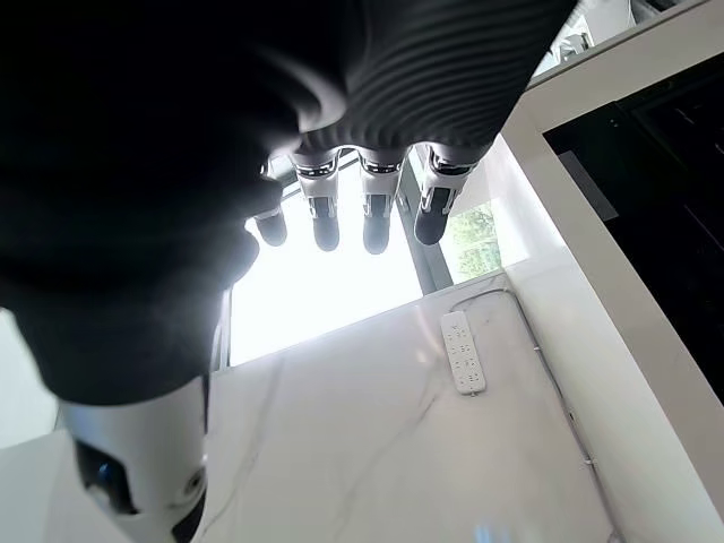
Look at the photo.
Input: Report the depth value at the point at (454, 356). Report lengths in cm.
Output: 93.5cm
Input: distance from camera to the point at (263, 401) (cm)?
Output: 115.8cm
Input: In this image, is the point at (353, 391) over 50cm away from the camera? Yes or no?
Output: yes
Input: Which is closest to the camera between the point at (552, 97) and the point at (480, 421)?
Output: the point at (552, 97)
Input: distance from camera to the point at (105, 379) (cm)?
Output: 4.6cm
